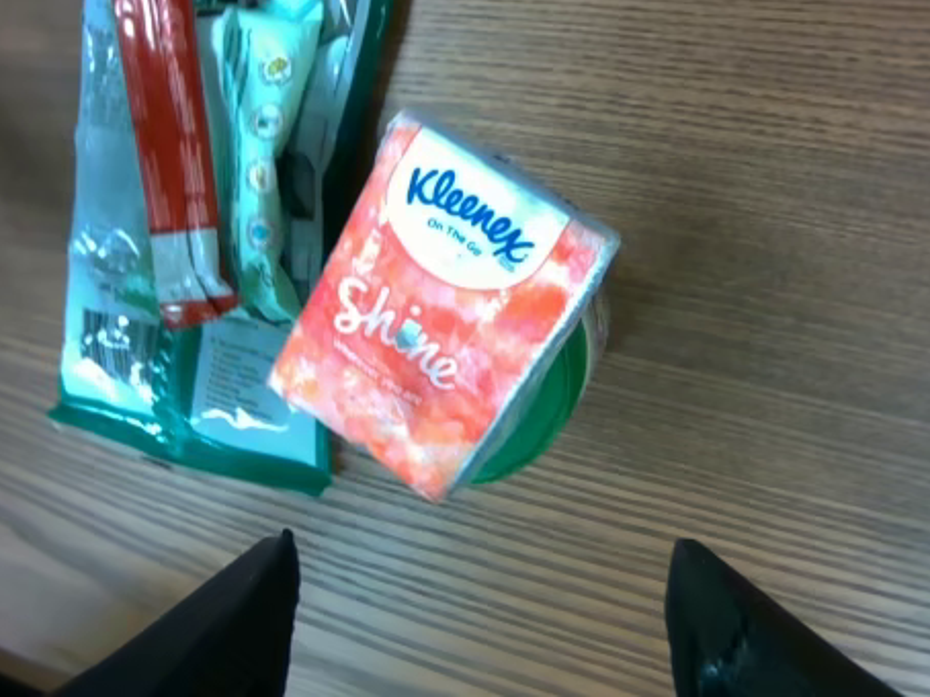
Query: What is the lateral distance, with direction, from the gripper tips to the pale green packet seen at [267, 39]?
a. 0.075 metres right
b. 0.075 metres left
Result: b
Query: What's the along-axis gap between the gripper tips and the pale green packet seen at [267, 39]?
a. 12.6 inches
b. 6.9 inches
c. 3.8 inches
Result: b
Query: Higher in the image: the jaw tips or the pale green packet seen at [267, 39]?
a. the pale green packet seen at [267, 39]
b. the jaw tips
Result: a
